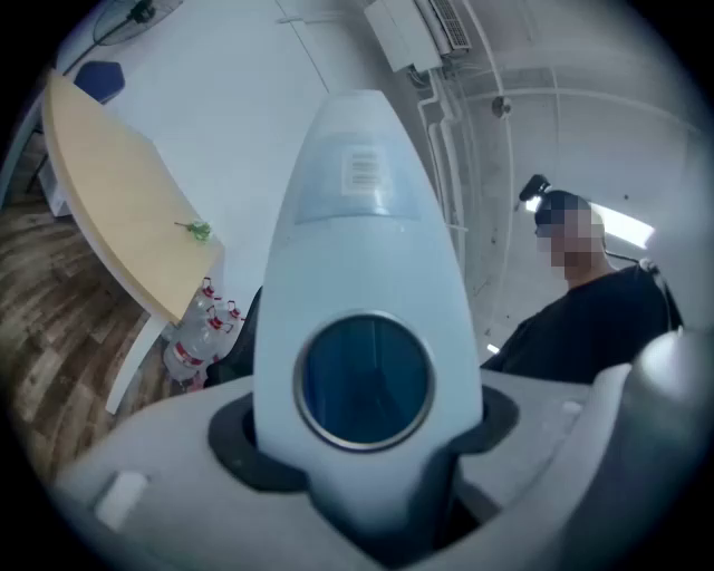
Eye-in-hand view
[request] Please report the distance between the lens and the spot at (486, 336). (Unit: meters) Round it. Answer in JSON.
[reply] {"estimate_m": 3.33}
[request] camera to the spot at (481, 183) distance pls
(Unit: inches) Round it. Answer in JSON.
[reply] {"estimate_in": 71}
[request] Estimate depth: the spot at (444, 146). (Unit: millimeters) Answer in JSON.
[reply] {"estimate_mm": 1365}
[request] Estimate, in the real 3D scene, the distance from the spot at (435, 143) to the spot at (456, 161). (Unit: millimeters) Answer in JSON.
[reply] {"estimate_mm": 289}
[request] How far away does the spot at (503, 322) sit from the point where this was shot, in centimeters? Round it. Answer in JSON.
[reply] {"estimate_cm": 314}
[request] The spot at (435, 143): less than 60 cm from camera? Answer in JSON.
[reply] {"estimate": false}
